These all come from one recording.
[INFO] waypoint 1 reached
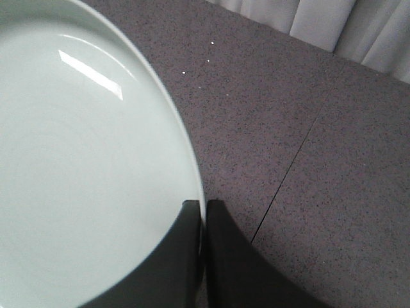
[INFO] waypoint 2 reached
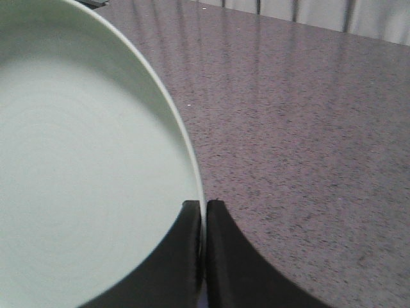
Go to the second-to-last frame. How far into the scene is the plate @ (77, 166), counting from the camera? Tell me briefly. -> It's about 148 mm away.
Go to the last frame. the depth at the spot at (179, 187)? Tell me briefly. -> Its depth is about 136 mm.
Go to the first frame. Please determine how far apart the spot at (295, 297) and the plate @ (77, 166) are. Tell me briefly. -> Roughly 117 mm.
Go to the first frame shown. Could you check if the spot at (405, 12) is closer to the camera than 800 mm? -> Yes
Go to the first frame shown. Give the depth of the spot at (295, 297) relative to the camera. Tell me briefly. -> Its depth is about 62 mm.
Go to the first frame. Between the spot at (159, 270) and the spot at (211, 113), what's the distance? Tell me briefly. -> Roughly 492 mm.
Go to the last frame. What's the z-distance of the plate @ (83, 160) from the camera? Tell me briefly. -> Roughly 147 mm from the viewpoint.
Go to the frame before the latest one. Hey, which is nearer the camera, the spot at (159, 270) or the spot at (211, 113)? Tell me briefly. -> Should be the spot at (159, 270).
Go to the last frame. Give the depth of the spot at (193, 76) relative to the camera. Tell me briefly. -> It's about 648 mm away.
